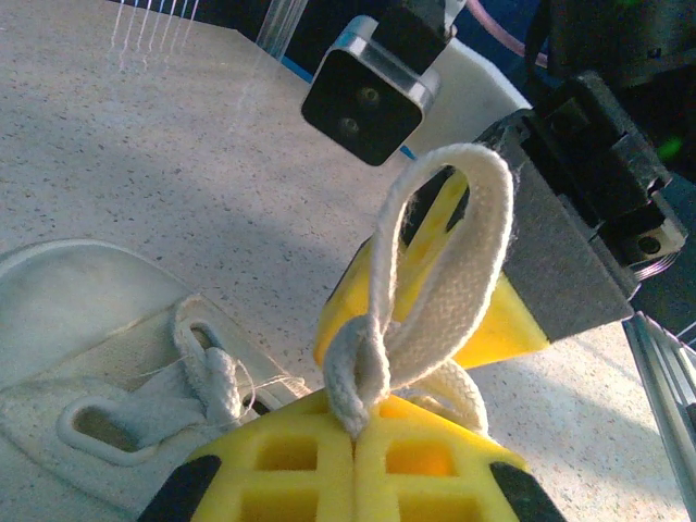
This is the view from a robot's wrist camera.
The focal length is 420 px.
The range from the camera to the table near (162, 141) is 30.5 cm.
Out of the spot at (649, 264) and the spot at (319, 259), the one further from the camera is the spot at (319, 259).
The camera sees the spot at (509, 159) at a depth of 10.7 cm.
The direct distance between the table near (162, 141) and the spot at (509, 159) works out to 27.1 cm.
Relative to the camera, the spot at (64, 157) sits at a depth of 23.9 cm.
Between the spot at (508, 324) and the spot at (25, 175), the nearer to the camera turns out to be the spot at (508, 324).
